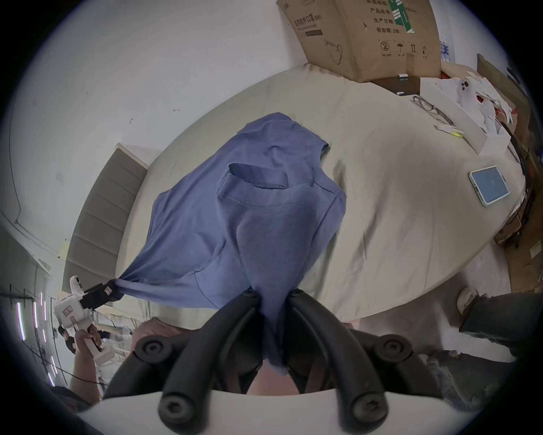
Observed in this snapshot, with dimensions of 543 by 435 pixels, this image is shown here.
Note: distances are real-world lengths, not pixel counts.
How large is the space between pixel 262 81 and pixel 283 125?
747 millimetres

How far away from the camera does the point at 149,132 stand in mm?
895

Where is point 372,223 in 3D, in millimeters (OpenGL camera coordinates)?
(150, -8, -210)

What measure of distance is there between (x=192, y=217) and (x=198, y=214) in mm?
25

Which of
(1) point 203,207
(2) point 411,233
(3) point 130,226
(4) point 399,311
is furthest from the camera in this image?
(3) point 130,226

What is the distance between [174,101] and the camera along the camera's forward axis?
775 mm

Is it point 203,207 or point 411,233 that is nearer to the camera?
point 411,233

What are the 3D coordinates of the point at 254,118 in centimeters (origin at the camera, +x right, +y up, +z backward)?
(-6.2, 36.1, -51.0)

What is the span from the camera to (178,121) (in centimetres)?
90.6

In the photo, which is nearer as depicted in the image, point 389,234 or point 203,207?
point 389,234

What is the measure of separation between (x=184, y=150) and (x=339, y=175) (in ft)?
2.553

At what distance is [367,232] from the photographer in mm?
208

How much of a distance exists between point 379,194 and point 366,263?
0.369ft

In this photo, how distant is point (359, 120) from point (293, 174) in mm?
239

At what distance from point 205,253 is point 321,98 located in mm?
554

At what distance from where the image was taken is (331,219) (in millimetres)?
230

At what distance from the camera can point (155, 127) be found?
88.0cm

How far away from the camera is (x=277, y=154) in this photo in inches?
12.48

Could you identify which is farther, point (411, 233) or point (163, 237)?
point (163, 237)

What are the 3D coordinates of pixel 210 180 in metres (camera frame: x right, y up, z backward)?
(-0.164, 0.102, -0.409)

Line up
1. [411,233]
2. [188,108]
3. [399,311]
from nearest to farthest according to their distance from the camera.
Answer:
[399,311], [411,233], [188,108]

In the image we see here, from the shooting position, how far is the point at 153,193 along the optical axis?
0.682 meters

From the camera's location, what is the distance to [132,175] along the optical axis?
3.087 ft
